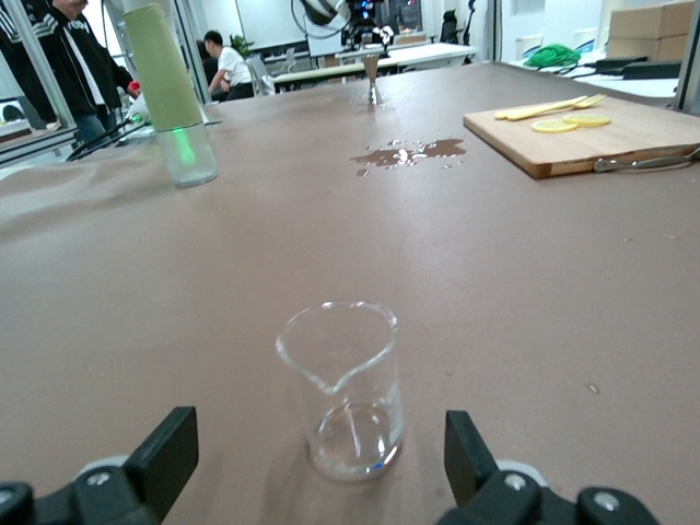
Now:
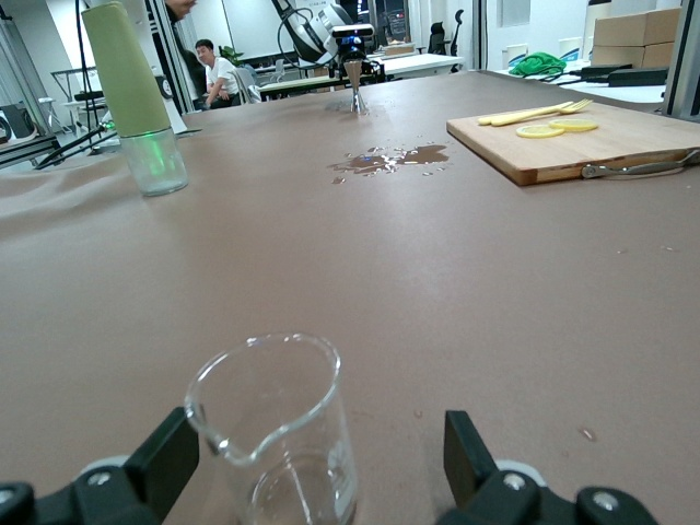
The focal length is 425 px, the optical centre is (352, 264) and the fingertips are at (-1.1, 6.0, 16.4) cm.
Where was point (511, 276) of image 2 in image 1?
[526, 260]
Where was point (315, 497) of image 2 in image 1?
[366, 435]
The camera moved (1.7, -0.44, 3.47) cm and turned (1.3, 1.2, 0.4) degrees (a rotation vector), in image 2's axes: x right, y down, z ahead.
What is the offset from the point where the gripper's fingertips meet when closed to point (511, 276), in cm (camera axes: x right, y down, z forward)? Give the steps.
Match in image 1: (526, 260)
Lens distortion: small
With the camera's turn undone = (526, 260) rotated by (-1.3, -1.2, -0.4) degrees = (516, 268)
Parallax in y = 268 - 276 = -8 px, too small to triangulate
Estimated depth ≈ 27.4 cm
Right of the camera = (x - centre x) * depth / focal length = (511 - 352) * 27.4 / 425 = 10.3 cm
Down from the camera = (y - centre y) * depth / focal length = (276 - 264) * 27.4 / 425 = 0.8 cm
Offset = (right, down, depth) - fingertips = (10.3, 0.8, 27.4) - (-1.1, 6.0, 16.4) = (11.4, -5.2, 11.0) cm
If I closed now, would that point be between the fingertips? no
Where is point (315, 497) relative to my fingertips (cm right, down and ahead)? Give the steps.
Match in image 1: (366, 435)
Lens distortion: small
With the camera's turn undone = (366, 435) rotated by (-1.3, -1.2, -0.4) degrees = (358, 446)
Parallax in y = 446 - 497 = -51 px
Pixels from centre = 446 - 264 = 182 px
Depth = (focal length * move down - pixels from centre * move ahead) / parallax = (425 * (-0.44) - 182 * 3.47) / (-51) = (-187 - 631.54) / (-51) = -818.54 / (-51) = 16.0 cm
Right of the camera = (x - centre x) * depth / focal length = (315 - 352) * 16.0 / 425 = -1.4 cm
Down from the camera = (y - centre y) * depth / focal length = (497 - 264) * 16.0 / 425 = 8.8 cm
Offset = (right, down, depth) - fingertips = (-1.4, 8.8, 16.0) - (-1.1, 6.0, 16.4) = (-0.3, 2.8, -0.4) cm
If I closed now, would that point be between the fingertips? no
